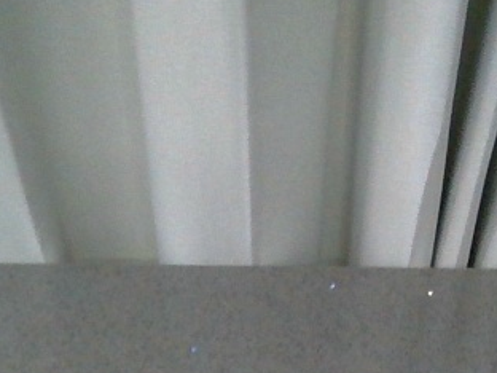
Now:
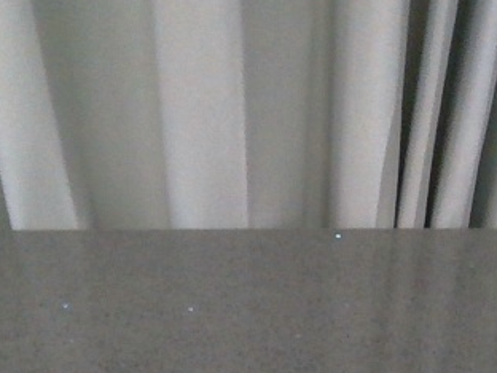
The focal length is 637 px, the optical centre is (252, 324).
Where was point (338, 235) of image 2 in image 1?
[362, 275]
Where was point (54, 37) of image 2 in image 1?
[6, 30]
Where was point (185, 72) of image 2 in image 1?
[174, 78]
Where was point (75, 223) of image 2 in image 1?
[41, 256]
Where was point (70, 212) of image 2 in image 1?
[34, 242]
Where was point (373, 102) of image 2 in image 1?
[414, 120]
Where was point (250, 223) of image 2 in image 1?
[255, 260]
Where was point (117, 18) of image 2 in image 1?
[86, 6]
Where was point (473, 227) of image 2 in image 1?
out of view
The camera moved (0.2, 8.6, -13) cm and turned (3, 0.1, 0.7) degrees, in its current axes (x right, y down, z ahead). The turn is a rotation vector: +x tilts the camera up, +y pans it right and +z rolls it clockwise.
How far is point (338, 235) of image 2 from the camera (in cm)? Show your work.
Match in image 1: (362, 275)
Lens distortion: small
Without the rotation = (362, 275) rotated by (-3, -0.1, -0.7) degrees = (360, 307)
Disparity in y = 307 - 235 = 72 px
Pixels from centre = 307 - 324 = -17 px
Depth = (focal length * move down - pixels from centre * move ahead) / disparity = (637 * 8.6 - (-17) * (-13)) / 72 = (5478.2 - 221) / 72 = 5257.2 / 72 = 73.0 cm
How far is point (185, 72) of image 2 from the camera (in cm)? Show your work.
Match in image 1: (174, 78)
Lens distortion: small
Without the rotation = (174, 78) rotated by (-3, -0.1, -0.7) degrees = (172, 117)
Disparity in y = 117 - 72 = 45 px
Pixels from centre = 117 - 324 = -207 px
Depth = (focal length * move down - pixels from centre * move ahead) / disparity = (637 * 8.6 - (-207) * (-13)) / 45 = (5478.2 - 2691) / 45 = 2787.2 / 45 = 61.9 cm
